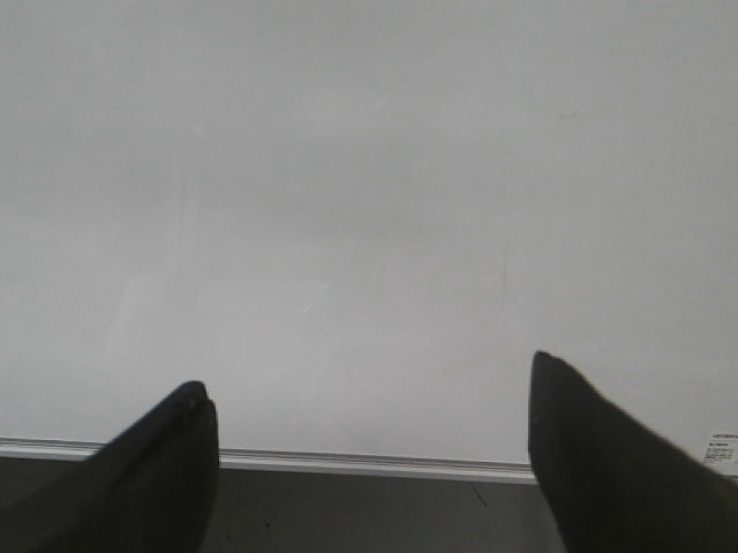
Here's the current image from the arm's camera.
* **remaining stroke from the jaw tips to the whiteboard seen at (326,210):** 21.7 cm.
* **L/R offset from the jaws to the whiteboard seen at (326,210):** 2.7 cm to the left.
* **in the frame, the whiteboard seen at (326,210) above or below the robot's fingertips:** Above.
